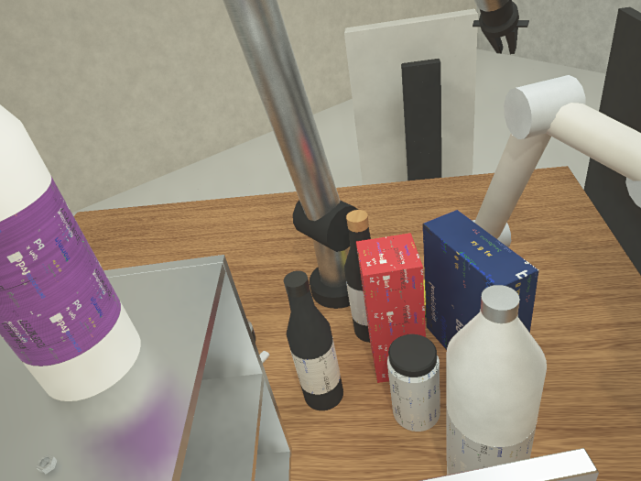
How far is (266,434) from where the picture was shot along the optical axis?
2.064ft

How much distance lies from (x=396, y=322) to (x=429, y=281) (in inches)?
4.12

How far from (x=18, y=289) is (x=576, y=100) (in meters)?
0.557

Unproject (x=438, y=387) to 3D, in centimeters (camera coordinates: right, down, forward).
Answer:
(15.0, 18.7, 62.2)

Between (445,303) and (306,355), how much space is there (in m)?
0.217

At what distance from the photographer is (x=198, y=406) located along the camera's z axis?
1.747 feet

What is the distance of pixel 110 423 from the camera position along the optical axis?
0.331 metres

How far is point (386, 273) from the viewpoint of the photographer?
1.978 ft

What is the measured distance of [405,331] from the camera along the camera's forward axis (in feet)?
2.187

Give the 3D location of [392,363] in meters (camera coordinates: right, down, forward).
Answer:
(0.088, 0.151, 0.599)

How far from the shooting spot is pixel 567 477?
0.260m

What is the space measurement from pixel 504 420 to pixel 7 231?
0.419 meters

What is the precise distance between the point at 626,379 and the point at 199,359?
607mm

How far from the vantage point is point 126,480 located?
0.296 m

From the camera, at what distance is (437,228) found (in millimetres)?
661

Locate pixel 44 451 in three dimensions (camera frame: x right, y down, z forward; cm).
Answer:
(-18.3, 14.0, 32.2)

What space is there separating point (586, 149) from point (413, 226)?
0.500m

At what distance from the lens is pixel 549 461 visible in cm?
26.8
